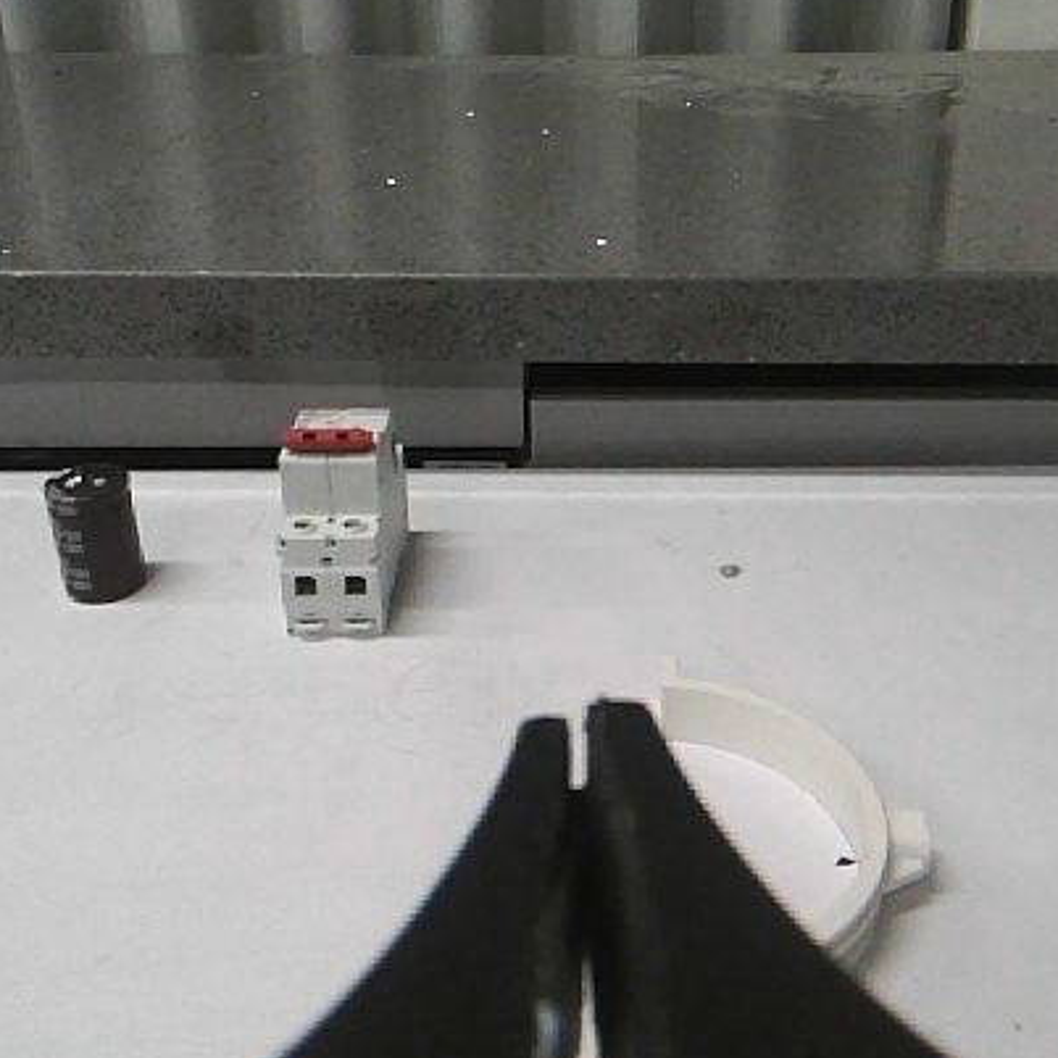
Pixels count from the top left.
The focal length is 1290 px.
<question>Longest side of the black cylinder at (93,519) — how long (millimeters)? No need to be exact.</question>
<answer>52 millimetres.</answer>
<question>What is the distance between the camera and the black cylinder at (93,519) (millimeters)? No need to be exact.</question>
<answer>480 millimetres.</answer>
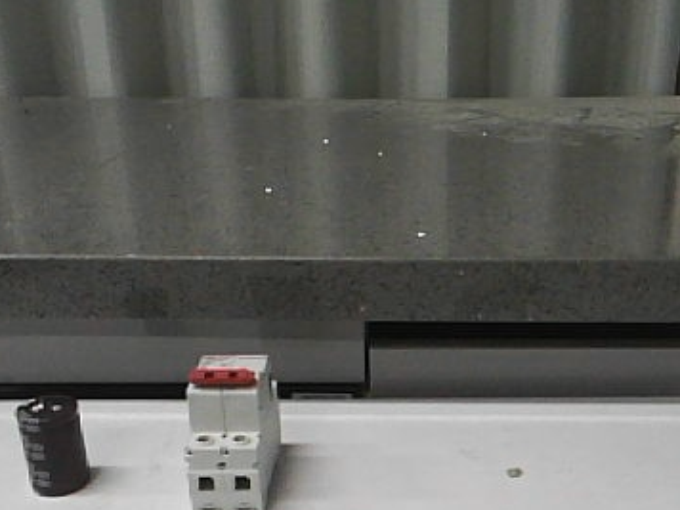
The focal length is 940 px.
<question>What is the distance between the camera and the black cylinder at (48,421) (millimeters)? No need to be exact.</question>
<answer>476 millimetres.</answer>
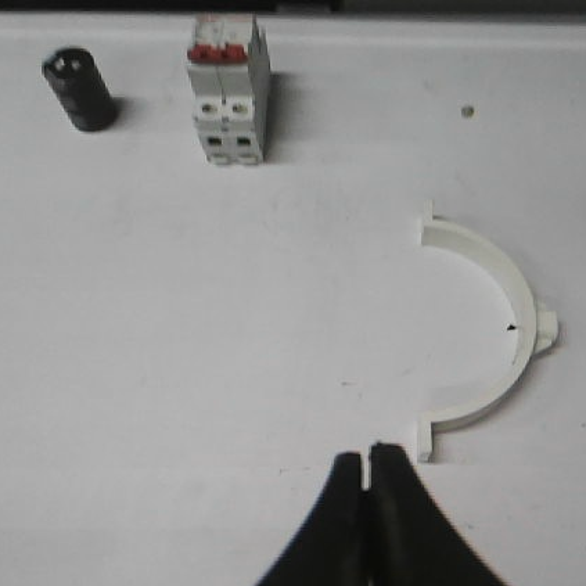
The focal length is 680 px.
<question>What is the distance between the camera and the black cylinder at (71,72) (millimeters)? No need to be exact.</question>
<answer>402 millimetres.</answer>
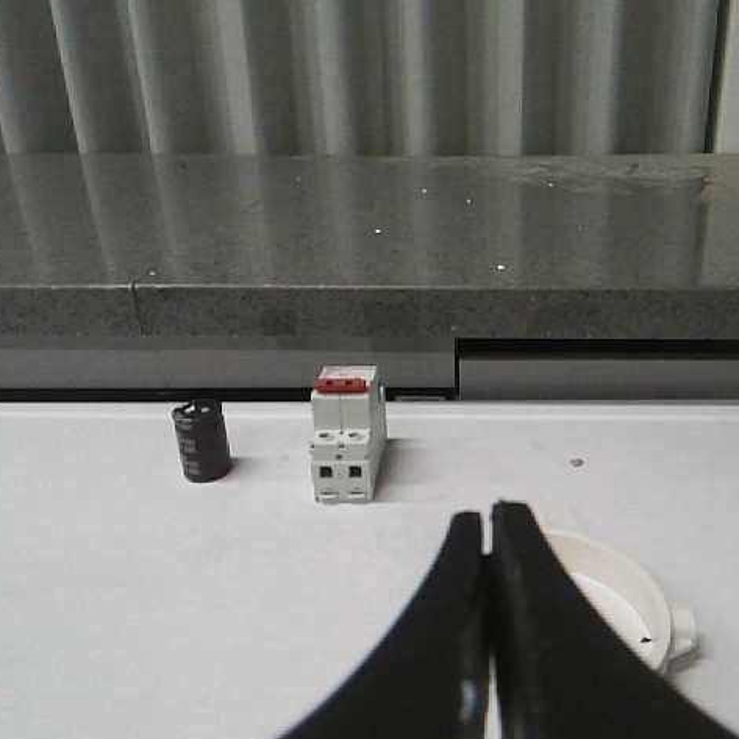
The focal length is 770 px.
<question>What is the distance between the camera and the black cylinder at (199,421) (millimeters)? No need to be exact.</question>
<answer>478 millimetres.</answer>
